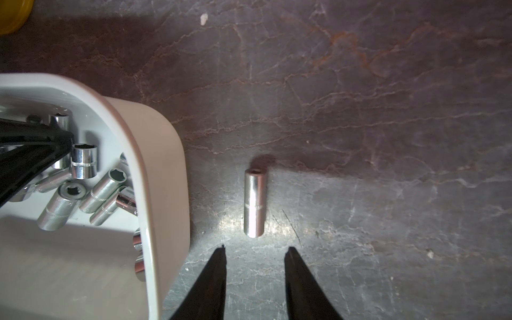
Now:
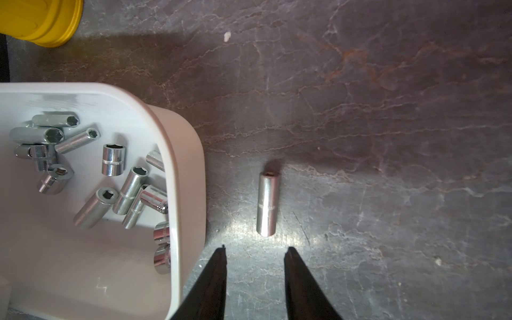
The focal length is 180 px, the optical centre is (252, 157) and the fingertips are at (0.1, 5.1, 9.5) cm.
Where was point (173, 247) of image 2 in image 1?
[146, 253]
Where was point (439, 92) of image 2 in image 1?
[434, 78]
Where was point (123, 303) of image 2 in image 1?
[100, 315]
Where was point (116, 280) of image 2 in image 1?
[93, 291]
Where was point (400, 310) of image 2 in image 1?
[392, 303]
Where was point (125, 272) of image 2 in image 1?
[103, 281]
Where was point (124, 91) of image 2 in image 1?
[76, 83]
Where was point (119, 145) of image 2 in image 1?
[90, 144]
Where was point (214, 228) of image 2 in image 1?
[200, 230]
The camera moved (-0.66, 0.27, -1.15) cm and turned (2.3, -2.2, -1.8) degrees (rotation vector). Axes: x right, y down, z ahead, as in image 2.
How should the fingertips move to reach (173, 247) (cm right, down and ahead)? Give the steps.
Match in image 1: (146, 253)
Lens distortion: small
Corrected for the turn = (146, 253) rotated by (-2.3, 2.2, 1.8) degrees = (150, 257)
Shift in x = 150 − 173 = -23 px
Pixels from centre = 150 − 252 = -102 px
Depth = (focal length × move right − pixels from centre × move ahead) / shift = (180 × (-0.66) − (-102) × (-1.15)) / (-23) = (-118.8 − 117.3) / (-23) = -236.1 / (-23) = 10.3 cm
Right of the camera ≈ -4.5 cm
Down from the camera ≈ 4.8 cm
Offset = (right, down, depth) − fingertips = (-4.5, 4.8, 10.3) − (0.1, 5.1, 9.5) = (-4.6, -0.3, 0.8) cm
Between the fingers? maybe
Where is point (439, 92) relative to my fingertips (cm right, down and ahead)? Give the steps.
Match in image 1: (434, 78)
Lens distortion: small
Corrected for the turn = (434, 78) rotated by (-2.3, 2.2, 1.8) degrees = (448, 89)
Shift in x = 448 − 439 = 9 px, too small to triangulate
Depth ≈ 12.4 cm
Right of the camera ≈ 12.9 cm
Down from the camera ≈ -4.2 cm
Offset = (right, down, depth) − fingertips = (12.9, -4.2, 12.4) − (0.1, 5.1, 9.5) = (12.8, -9.3, 2.9) cm
Between the fingers? no
